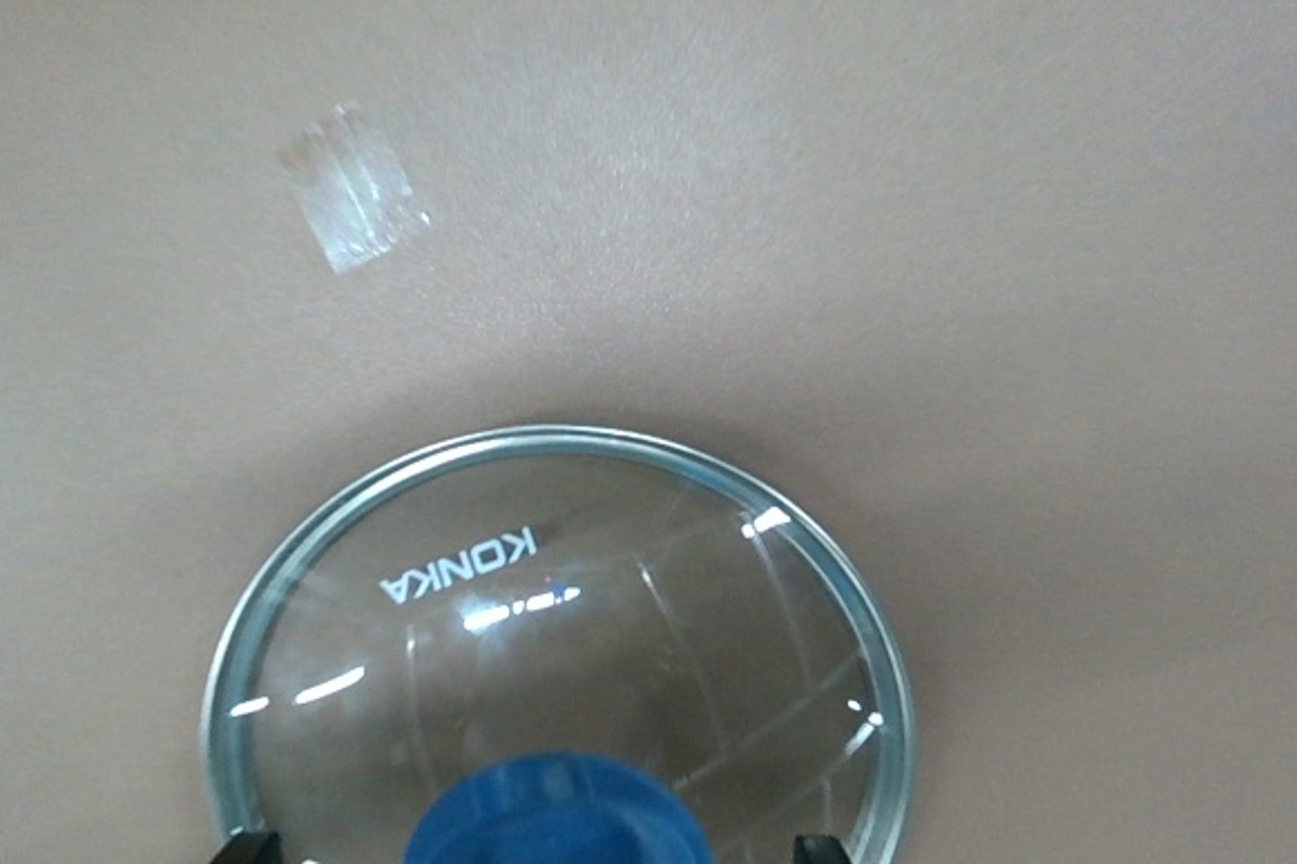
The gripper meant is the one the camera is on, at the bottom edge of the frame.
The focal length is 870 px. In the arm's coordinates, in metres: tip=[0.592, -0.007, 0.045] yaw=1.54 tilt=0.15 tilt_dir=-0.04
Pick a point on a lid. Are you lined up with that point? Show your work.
Lid: pixel (545, 628)
Spot straight below the gripper: (547, 801)
Offset right in the picture ≈ -0.002 m
Offset up in the picture ≈ 0.025 m
Picture right, in the arm's axes = (cos(yaw), sin(yaw)) = (cos(1.54), sin(1.54)) = (0.031, 1.000)
Picture up, in the arm's axes = (-sin(yaw), cos(yaw)) = (-1.000, 0.031)
Move = offset right × picture right + offset up × picture up = -0.002 × (0.031, 1.000) + 0.025 × (-1.000, 0.031) = (-0.025, -0.001) m
Target = tip + move = (0.592, -0.007) + (-0.025, -0.001) = (0.567, -0.008) m
Length of the move = √((-0.025)² + (-0.001)²) = 0.025 m
Lined up (within 0.02 m)? 0.025 ≥ 0.02, so no
